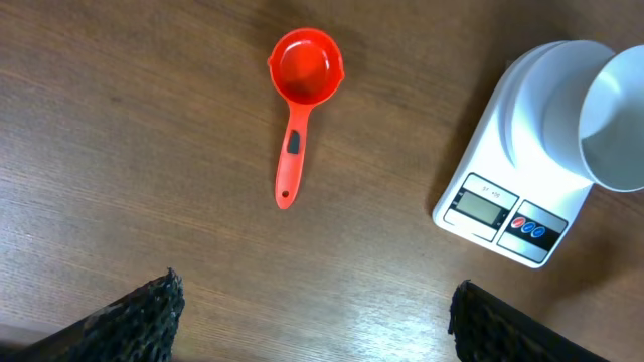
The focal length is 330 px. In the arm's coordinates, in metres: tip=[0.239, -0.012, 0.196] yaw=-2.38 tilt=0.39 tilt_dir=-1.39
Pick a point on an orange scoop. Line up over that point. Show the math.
Orange scoop: at (305, 60)
Spot straight below the gripper: (271, 189)
Offset right in the image ~ 0.030 m
Offset up in the image ~ 0.111 m
Image right, in the arm's axes = (cos(yaw), sin(yaw)) = (cos(-2.38), sin(-2.38)) = (-0.724, -0.690)
Image up, in the arm's axes = (-sin(yaw), cos(yaw)) = (0.690, -0.724)
Move = offset right * image right + offset up * image up = 0.030 * (-0.724, -0.690) + 0.111 * (0.690, -0.724) = (0.055, -0.101) m
New position = tip + move = (0.239, -0.012) + (0.055, -0.101) = (0.294, -0.113) m
Distance to move = sqrt(0.055**2 + (-0.101)**2) = 0.115 m
Lined up already (within 0.02 m)? 0.115 >= 0.02, so no
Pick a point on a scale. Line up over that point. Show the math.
Scale: at (510, 202)
Spot straight below the gripper: (271, 189)
Offset right in the image ~ 0.242 m
Offset up in the image ~ -0.018 m
Image right, in the arm's axes = (cos(yaw), sin(yaw)) = (cos(-2.38), sin(-2.38)) = (-0.724, -0.690)
Image up, in the arm's axes = (-sin(yaw), cos(yaw)) = (0.690, -0.724)
Move = offset right * image right + offset up * image up = 0.242 * (-0.724, -0.690) + (-0.018) * (0.690, -0.724) = (-0.188, -0.154) m
New position = tip + move = (0.239, -0.012) + (-0.188, -0.154) = (0.051, -0.166) m
Distance to move = sqrt((-0.188)**2 + (-0.154)**2) = 0.243 m
Lined up already (within 0.02 m)? 0.243 >= 0.02, so no
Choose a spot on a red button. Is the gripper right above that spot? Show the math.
Red button: at (517, 222)
Spot straight below the gripper: (271, 189)
Offset right in the image ~ 0.255 m
Offset up in the image ~ -0.040 m
Image right, in the arm's axes = (cos(yaw), sin(yaw)) = (cos(-2.38), sin(-2.38)) = (-0.724, -0.690)
Image up, in the arm's axes = (-sin(yaw), cos(yaw)) = (0.690, -0.724)
Move = offset right * image right + offset up * image up = 0.255 * (-0.724, -0.690) + (-0.040) * (0.690, -0.724) = (-0.212, -0.147) m
New position = tip + move = (0.239, -0.012) + (-0.212, -0.147) = (0.027, -0.159) m
Distance to move = sqrt((-0.212)**2 + (-0.147)**2) = 0.258 m
Lined up (within 0.02 m)? 0.258 >= 0.02, so no
